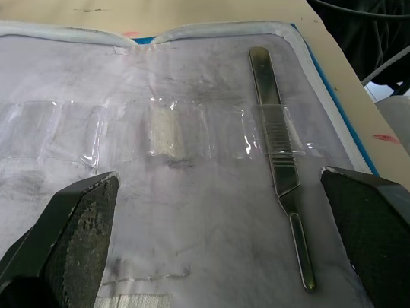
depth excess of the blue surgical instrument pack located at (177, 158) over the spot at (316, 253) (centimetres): 2
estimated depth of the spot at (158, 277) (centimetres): 9
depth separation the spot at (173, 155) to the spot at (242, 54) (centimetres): 4
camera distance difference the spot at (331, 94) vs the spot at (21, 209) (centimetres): 4
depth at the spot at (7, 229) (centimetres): 10
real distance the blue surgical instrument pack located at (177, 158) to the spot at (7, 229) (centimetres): 6
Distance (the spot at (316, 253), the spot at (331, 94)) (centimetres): 8
